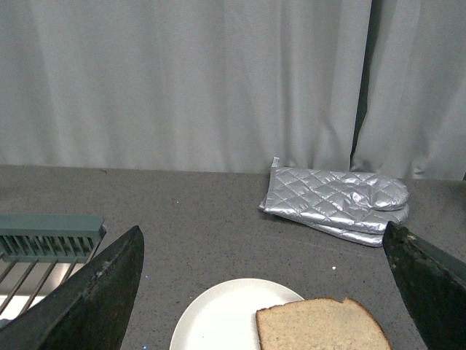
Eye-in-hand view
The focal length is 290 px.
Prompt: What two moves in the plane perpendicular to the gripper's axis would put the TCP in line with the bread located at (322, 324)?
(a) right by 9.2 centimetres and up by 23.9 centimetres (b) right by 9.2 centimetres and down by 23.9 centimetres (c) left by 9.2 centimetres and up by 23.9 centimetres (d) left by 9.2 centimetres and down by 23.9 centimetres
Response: b

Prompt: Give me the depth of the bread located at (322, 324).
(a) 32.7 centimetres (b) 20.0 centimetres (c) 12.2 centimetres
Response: a

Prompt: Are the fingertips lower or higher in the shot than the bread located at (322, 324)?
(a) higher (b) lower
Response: a

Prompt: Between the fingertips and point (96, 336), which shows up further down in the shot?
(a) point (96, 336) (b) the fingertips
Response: a

